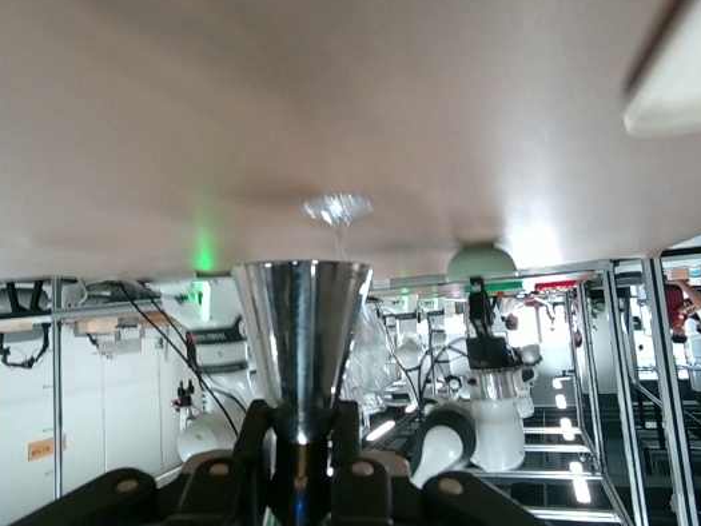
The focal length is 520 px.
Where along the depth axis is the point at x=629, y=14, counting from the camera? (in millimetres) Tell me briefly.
The z-distance from the camera to the point at x=629, y=14 is 201 millimetres.

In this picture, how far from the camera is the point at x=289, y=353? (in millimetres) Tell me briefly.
The estimated depth of the point at x=289, y=353 from the camera is 132 millimetres.

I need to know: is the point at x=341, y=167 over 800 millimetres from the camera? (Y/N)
N

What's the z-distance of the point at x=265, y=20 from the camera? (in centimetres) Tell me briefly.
The estimated depth of the point at x=265, y=20 from the camera is 18.4 centimetres.

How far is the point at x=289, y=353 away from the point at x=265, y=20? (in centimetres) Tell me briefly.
The straight-line distance between the point at x=289, y=353 and the point at x=265, y=20 is 12.3 centimetres.

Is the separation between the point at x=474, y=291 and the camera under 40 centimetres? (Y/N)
N

